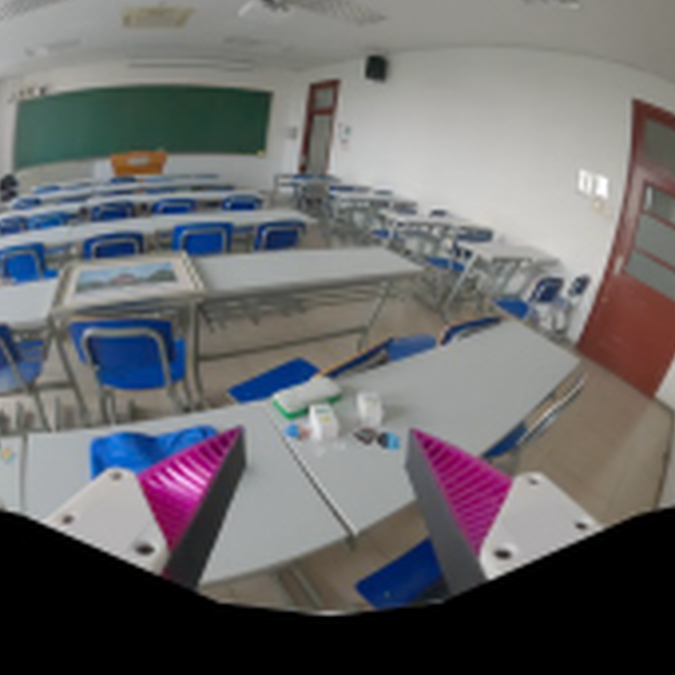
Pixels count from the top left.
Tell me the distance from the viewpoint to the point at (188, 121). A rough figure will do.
5.4 m from the camera.
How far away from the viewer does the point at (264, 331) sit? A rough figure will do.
The depth is 2.6 m.
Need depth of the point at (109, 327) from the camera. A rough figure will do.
I'd say 0.9 m.
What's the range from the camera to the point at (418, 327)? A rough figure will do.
The depth is 3.1 m.
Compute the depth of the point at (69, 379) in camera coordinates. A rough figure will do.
It's roughly 1.3 m from the lens.
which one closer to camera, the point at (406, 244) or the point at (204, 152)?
I'd say the point at (406, 244).
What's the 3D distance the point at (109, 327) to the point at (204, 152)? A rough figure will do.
The distance is about 6.6 m.
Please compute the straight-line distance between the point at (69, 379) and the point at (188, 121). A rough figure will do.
approx 6.3 m
